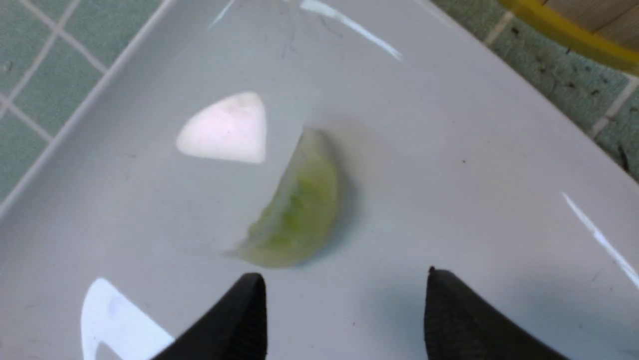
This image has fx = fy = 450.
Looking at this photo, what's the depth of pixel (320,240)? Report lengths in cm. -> Somewhere near 16.9 cm.
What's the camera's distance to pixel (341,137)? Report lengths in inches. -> The depth is 6.5 in.
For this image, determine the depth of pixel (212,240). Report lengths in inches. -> It's roughly 7.0 in from the lens.
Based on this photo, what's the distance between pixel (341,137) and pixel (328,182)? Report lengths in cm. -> That's roughly 1.7 cm.
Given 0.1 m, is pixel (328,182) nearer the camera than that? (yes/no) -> no
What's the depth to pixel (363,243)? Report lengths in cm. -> Depth: 16.8 cm.
